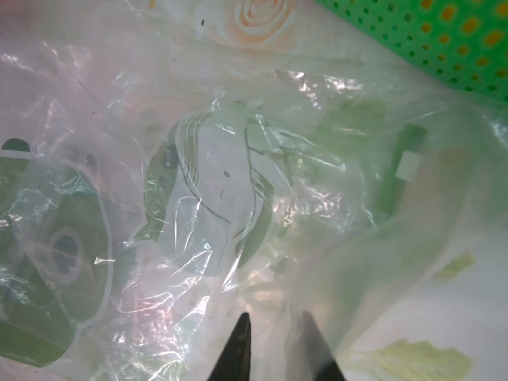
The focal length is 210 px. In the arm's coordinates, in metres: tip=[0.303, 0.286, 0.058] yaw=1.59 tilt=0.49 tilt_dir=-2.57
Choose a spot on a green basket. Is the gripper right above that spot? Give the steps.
Green basket: pixel (503, 49)
Going straight down, the gripper lands at: (295, 277)
Error right in the picture ~ 0.078 m
Error up in the picture ~ 0.100 m
Picture right, in the arm's axes = (cos(yaw), sin(yaw)) = (cos(1.59), sin(1.59)) = (-0.019, 1.000)
Picture up, in the arm's axes = (-sin(yaw), cos(yaw)) = (-1.000, -0.019)
Move = error right * picture right + error up * picture up = 0.078 * (-0.019, 1.000) + 0.100 * (-1.000, -0.019) = (-0.101, 0.076) m
Target = tip + move = (0.303, 0.286) + (-0.101, 0.076) = (0.202, 0.362) m
Length of the move = sqrt((-0.101)**2 + 0.076**2) = 0.126 m
Lined up (within 0.02 m)? 0.126 >= 0.02, so no
